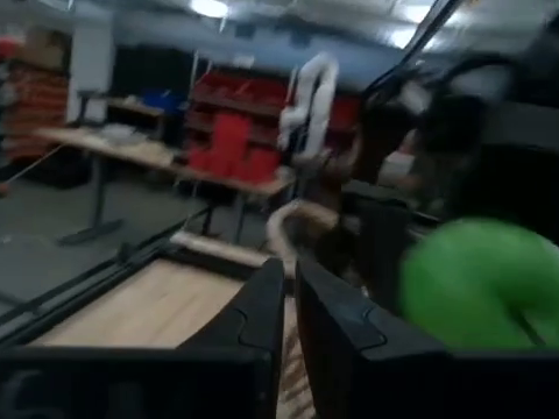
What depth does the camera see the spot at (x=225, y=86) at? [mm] approximately 4781 millimetres
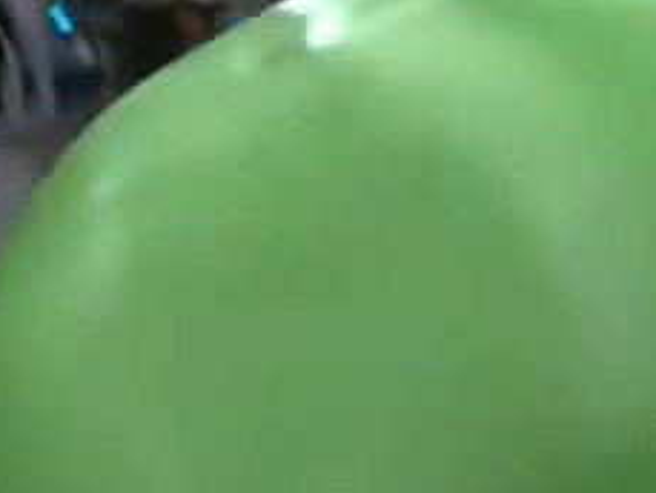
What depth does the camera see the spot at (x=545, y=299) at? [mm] approximately 51 millimetres
